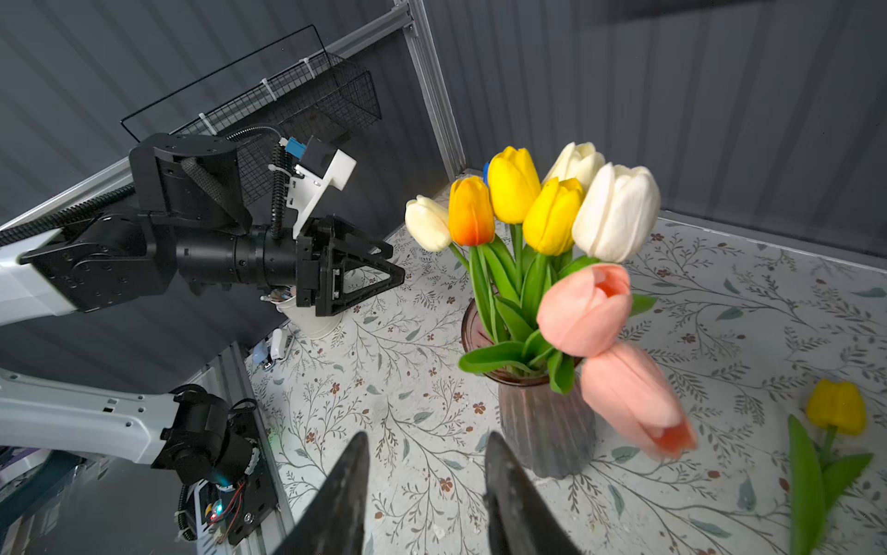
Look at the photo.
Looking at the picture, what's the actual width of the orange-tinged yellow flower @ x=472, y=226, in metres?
0.029 m

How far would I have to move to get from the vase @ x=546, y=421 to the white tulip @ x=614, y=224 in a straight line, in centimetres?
19.1 cm

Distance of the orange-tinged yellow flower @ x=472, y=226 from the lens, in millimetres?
210 mm

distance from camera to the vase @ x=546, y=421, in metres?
0.275 m

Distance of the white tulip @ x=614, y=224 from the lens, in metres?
0.151 m

